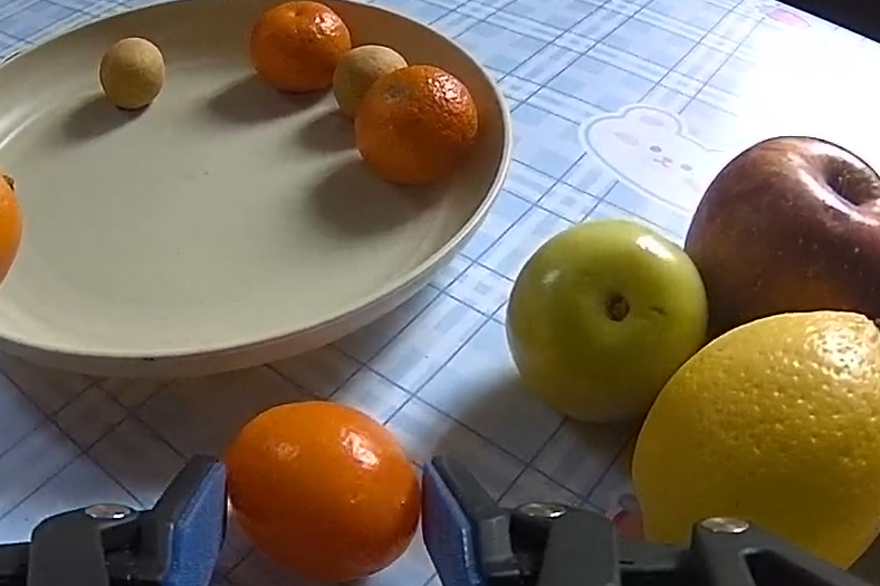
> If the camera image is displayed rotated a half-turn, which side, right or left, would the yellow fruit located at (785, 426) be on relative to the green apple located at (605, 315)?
Left
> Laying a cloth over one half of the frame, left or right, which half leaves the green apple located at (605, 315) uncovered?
Left
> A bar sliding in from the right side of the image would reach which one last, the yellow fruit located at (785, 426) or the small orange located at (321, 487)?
The small orange
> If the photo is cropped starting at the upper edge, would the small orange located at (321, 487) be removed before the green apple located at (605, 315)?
No
